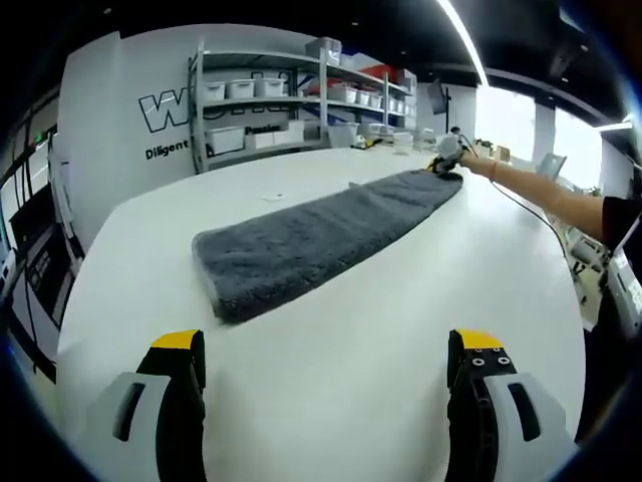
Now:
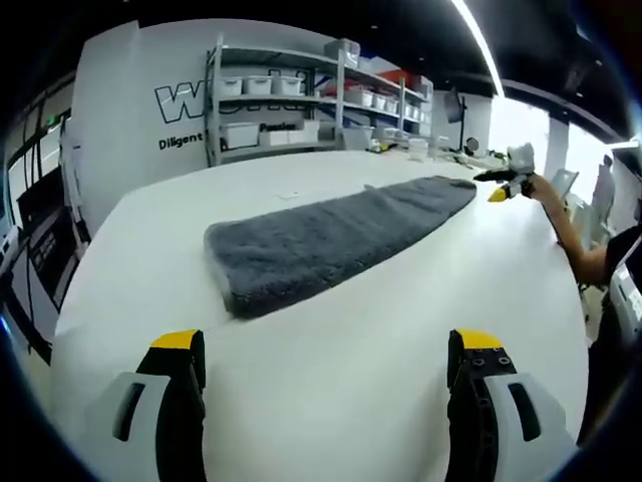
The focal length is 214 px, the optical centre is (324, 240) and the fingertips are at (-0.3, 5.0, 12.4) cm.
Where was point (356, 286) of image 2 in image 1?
[343, 285]
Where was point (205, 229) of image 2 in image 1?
[192, 237]
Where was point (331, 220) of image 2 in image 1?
[314, 220]
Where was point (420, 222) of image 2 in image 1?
[405, 217]
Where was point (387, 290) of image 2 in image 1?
[371, 287]
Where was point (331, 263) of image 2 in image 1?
[314, 264]
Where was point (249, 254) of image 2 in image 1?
[234, 260]
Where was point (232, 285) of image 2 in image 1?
[219, 292]
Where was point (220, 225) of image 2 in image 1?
[206, 233]
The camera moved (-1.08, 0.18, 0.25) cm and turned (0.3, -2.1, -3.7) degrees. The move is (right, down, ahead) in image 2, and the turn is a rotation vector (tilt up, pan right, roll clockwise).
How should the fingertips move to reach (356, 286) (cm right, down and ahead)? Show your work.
Match in image 1: (343, 285)
Lens distortion: small
With the camera's turn undone = (343, 285) rotated by (-0.3, 2.1, 3.7) degrees = (348, 288)
Shift in x = 348 - 356 = -8 px, too small to triangulate
Depth ≈ 20.0 cm
Right of the camera = (x - centre x) * depth / focal length = (356 - 324) * 20.0 / 214 = 3.0 cm
Down from the camera = (y - centre y) * depth / focal length = (286 - 240) * 20.0 / 214 = 4.3 cm
From the fingertips = (right, down, depth) - fingertips = (3.0, 4.3, 20.0) - (-0.3, 5.0, 12.4) = (3.3, -0.7, 7.6) cm
Between the fingers? no
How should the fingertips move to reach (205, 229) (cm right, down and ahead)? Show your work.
Match in image 1: (192, 237)
Lens distortion: too large to triangulate
Depth ≈ 29.5 cm
Right of the camera ≈ -18.7 cm
Down from the camera ≈ -1.8 cm
From the fingertips = (right, down, depth) - fingertips = (-18.7, -1.8, 29.5) - (-0.3, 5.0, 12.4) = (-18.4, -6.8, 17.1) cm
Between the fingers? no
